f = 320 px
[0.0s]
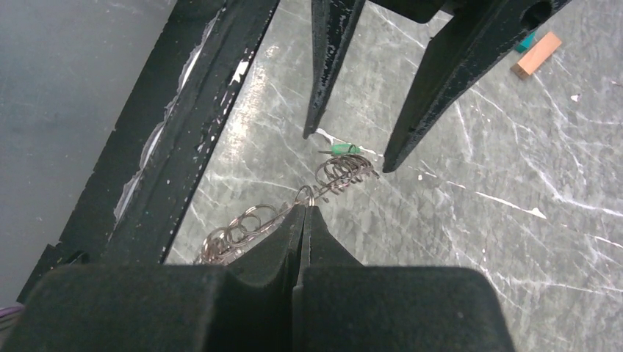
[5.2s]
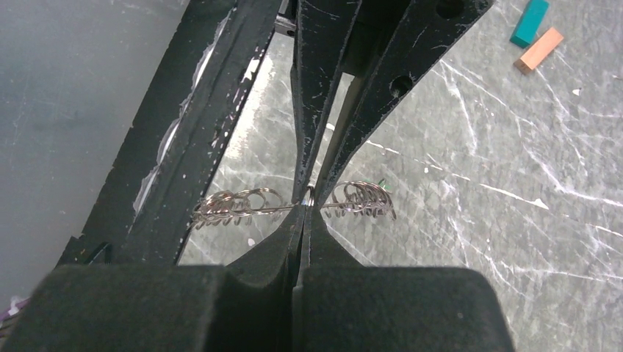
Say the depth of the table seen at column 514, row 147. About 43.7 centimeters from the camera.
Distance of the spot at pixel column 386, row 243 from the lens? Looks like 40.5 centimeters.
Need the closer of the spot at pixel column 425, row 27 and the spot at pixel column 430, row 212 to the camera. The spot at pixel column 425, row 27, by the look of it.
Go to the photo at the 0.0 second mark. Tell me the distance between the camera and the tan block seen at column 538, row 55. I'd estimate 43.5 centimeters.
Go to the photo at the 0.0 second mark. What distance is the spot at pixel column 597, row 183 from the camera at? Close to 42.8 centimeters.
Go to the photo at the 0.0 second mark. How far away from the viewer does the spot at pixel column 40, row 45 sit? 39.1 centimeters, roughly.
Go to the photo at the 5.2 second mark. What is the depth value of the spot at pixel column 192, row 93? The spot at pixel column 192, row 93 sits about 40.9 centimeters away.
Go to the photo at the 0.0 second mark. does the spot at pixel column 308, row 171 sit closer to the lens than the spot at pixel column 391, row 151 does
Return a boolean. False
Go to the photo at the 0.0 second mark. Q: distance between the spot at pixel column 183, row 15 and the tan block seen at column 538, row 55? Best guess: 48.2 centimeters.
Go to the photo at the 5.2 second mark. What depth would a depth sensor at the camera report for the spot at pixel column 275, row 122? Roughly 41.7 centimeters.
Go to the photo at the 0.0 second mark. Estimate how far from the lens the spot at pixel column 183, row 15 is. About 41.0 centimeters.
